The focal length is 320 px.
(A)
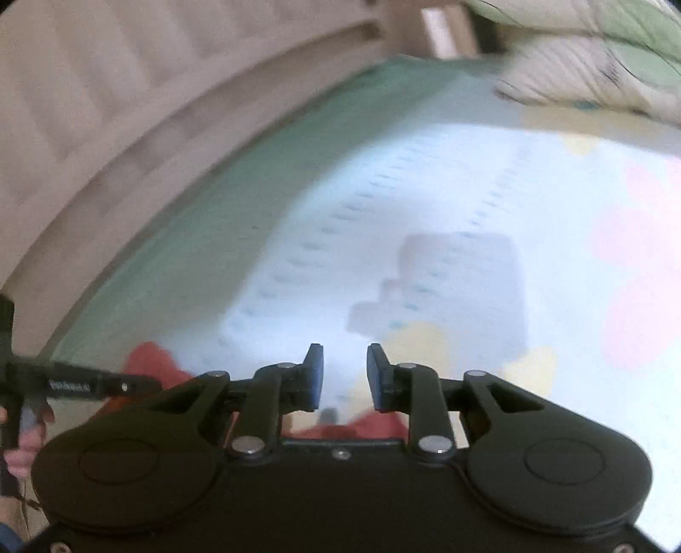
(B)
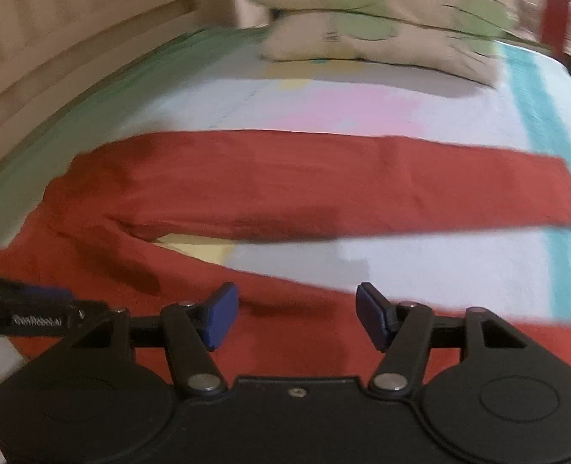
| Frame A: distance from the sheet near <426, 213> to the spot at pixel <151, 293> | 380mm |
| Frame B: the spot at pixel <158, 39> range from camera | 856mm |
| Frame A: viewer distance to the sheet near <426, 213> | 293mm |
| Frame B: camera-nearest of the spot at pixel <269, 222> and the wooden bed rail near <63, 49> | the spot at pixel <269, 222> |
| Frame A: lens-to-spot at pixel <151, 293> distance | 401mm |
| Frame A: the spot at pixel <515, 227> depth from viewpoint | 238mm |
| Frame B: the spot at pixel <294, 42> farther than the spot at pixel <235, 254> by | 293mm |
